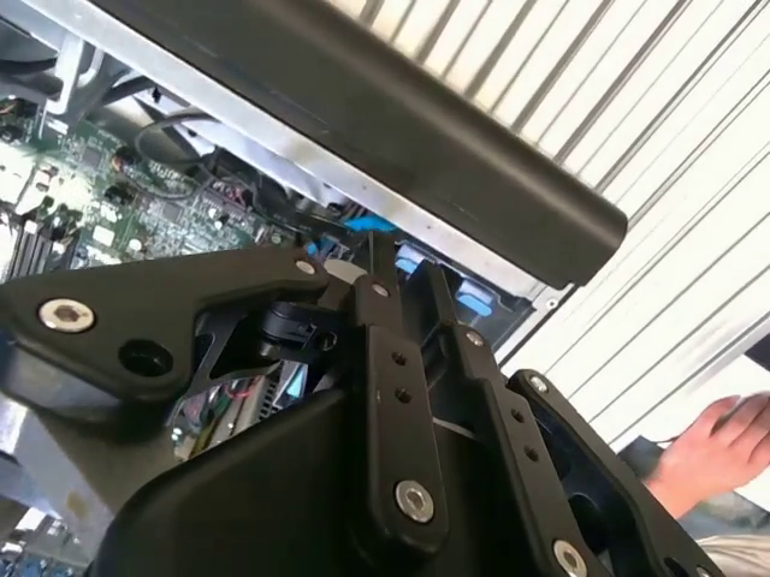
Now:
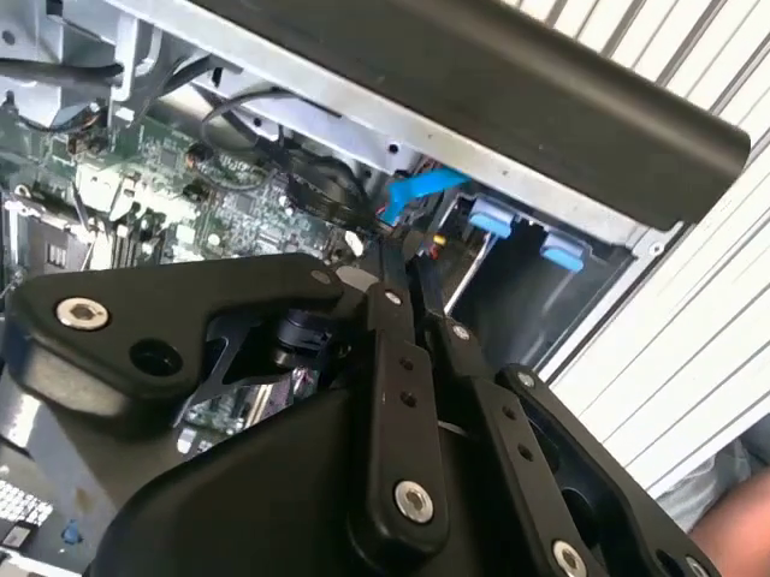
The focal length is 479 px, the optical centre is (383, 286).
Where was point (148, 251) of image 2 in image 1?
[60, 251]
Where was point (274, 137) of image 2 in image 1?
[209, 150]
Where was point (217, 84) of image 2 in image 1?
[156, 101]
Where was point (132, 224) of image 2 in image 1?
[43, 220]
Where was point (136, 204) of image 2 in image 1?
[49, 199]
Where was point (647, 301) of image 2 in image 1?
[546, 334]
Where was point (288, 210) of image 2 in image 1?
[217, 223]
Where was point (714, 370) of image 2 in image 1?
[597, 398]
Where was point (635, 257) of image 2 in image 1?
[534, 309]
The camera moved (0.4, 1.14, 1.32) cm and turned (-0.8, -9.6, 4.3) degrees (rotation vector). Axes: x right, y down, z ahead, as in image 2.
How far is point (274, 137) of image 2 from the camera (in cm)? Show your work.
Match in image 1: (209, 150)
Lens distortion: small
With the camera's turn undone = (209, 150) rotated by (0.8, 9.6, -4.3) degrees = (286, 159)
Shift in y = 159 - 137 = 22 px
Pixels from centre = 159 - 286 = -127 px
Depth = (focal length * move down - pixels from centre * move ahead) / shift = (479 * 1.14 - (-127) * 1.32) / 22 = (546.06 - (-167.64)) / 22 = 713.7 / 22 = 32.4 cm
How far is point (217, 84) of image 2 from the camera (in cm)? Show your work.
Match in image 1: (156, 101)
Lens distortion: small
With the camera's turn undone = (156, 101) rotated by (0.8, 9.6, -4.3) degrees = (235, 119)
Shift in y = 119 - 84 = 35 px
Pixels from centre = 119 - 286 = -167 px
Depth = (focal length * move down - pixels from centre * move ahead) / shift = (479 * 1.14 - (-167) * 1.32) / 35 = (546.06 - (-220.44)) / 35 = 766.5 / 35 = 21.9 cm
